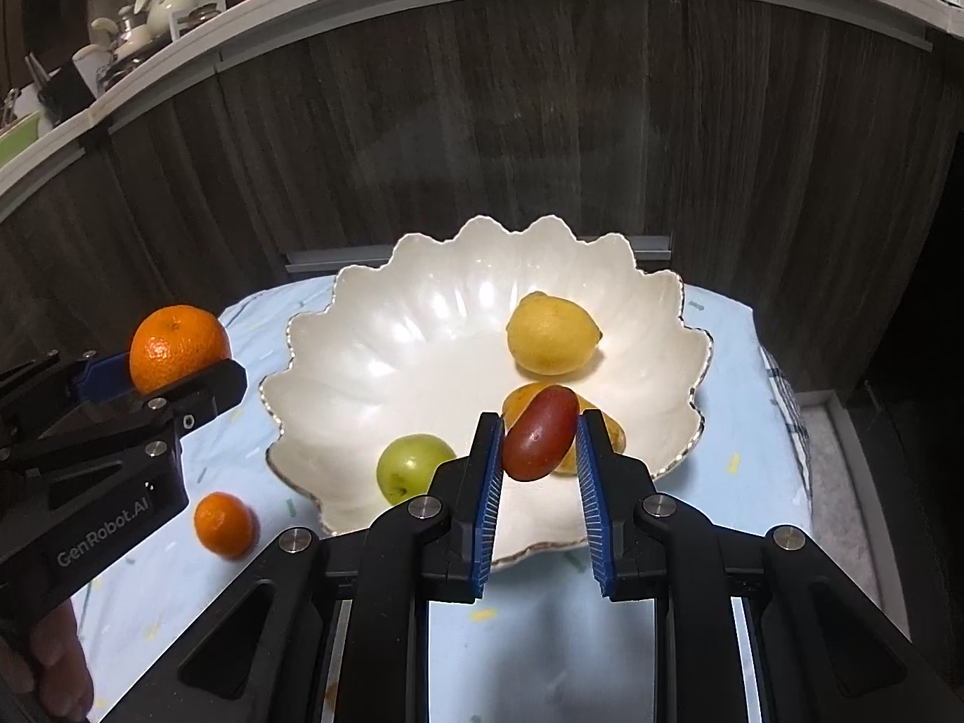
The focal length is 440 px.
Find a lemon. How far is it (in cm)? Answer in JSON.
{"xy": [550, 335], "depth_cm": 28.1}
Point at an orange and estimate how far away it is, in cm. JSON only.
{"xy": [222, 519], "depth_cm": 19.8}
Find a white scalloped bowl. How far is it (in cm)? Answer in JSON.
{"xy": [405, 351], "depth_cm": 33.7}
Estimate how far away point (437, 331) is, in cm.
35.2
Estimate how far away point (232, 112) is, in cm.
44.1
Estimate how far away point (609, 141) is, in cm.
46.3
